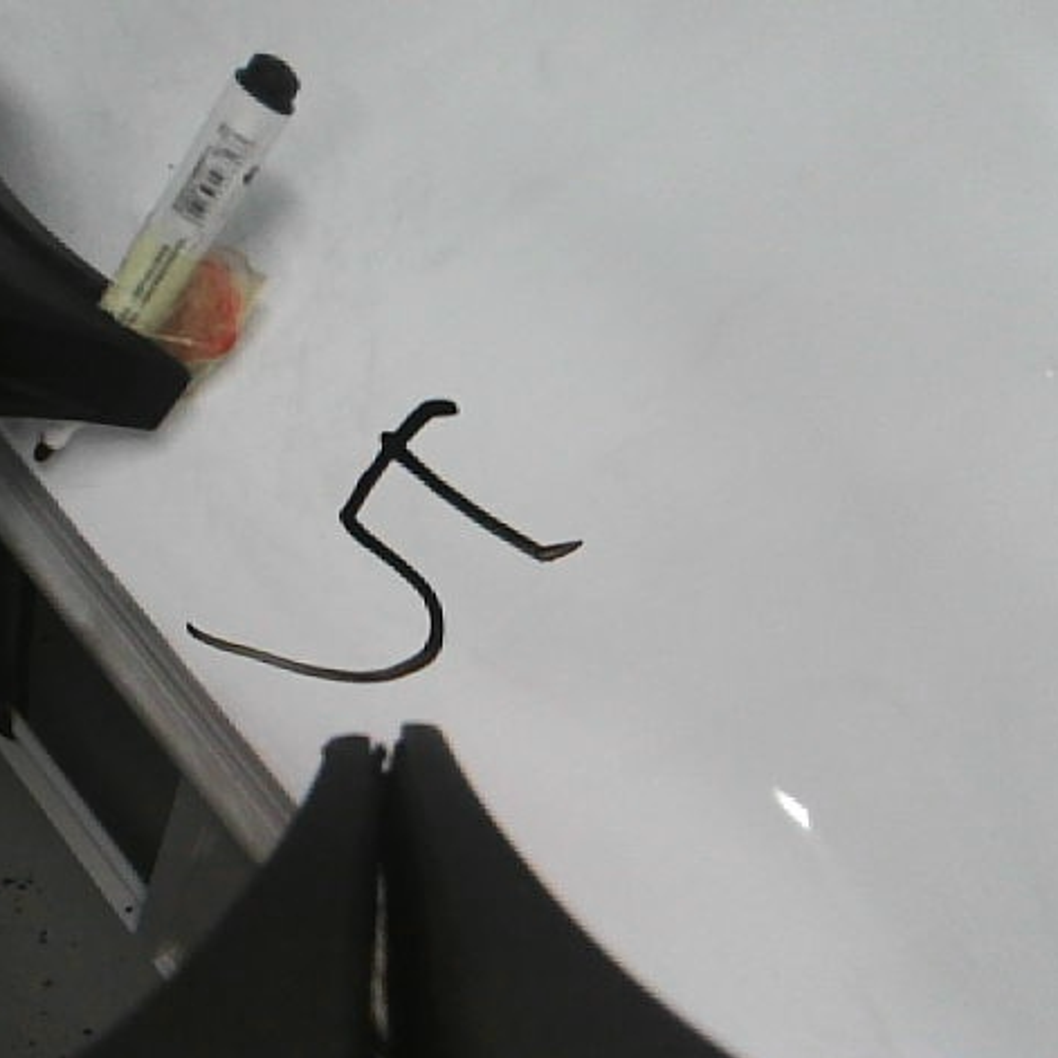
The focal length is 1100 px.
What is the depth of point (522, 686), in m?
0.28
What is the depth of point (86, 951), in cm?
106.0
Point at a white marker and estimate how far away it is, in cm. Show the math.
Location: (250, 113)
Endpoints: (124, 324), (281, 62)
Span in the image = sqrt((281 - 124)^2 + (324 - 62)^2) = 305 px
Actual span ≈ 7.7 cm
Distance from the camera = focal length * actual span / span in the image = 1100 * 7.7 / 305 = 27.8 cm
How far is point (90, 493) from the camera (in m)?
0.33
